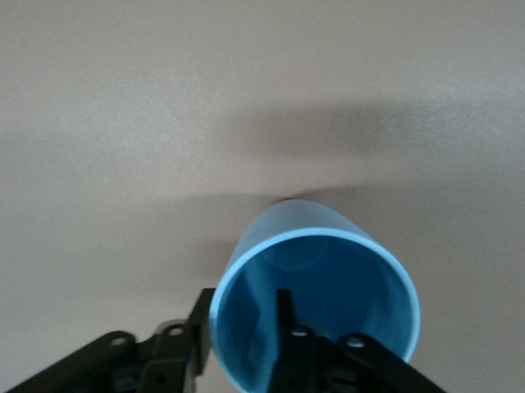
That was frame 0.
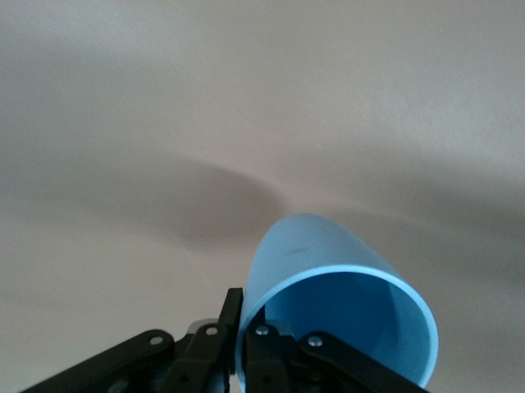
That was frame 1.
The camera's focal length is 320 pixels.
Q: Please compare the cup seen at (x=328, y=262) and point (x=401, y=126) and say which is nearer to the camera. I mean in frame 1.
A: The cup seen at (x=328, y=262)
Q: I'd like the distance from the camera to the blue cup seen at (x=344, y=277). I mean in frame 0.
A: Approximately 185 millimeters
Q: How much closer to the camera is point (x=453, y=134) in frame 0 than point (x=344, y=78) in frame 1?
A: 41 millimeters
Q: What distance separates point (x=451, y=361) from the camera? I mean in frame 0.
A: Approximately 243 millimeters
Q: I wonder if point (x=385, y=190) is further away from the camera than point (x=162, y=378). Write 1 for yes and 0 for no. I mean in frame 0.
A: 1
